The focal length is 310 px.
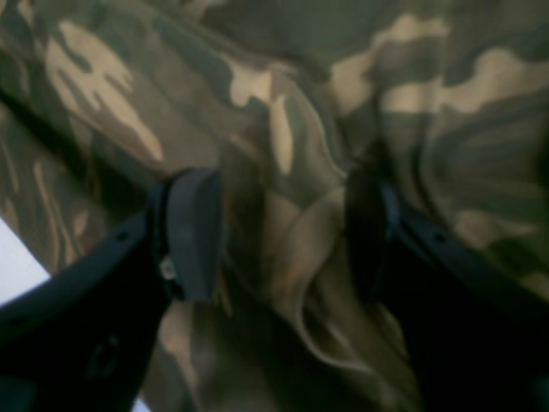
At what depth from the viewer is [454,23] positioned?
0.126 m

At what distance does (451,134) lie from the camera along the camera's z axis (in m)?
0.124

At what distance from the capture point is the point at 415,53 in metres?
0.131

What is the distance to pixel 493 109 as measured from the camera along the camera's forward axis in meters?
0.120

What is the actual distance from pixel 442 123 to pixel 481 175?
2.6 centimetres

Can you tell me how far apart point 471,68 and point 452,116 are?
20 millimetres

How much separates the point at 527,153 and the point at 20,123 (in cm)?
28.8

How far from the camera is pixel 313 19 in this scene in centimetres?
14.8

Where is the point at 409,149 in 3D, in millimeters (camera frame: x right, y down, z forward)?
(55, -23, 127)

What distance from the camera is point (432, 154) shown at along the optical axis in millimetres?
123

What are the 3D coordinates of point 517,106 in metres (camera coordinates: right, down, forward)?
(0.094, -0.038, 0.118)

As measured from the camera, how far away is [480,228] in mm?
105

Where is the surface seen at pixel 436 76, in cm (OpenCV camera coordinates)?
(6.7, -5.3, 12.7)

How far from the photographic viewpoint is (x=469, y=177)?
0.117 meters

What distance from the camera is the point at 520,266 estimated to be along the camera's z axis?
0.100 meters
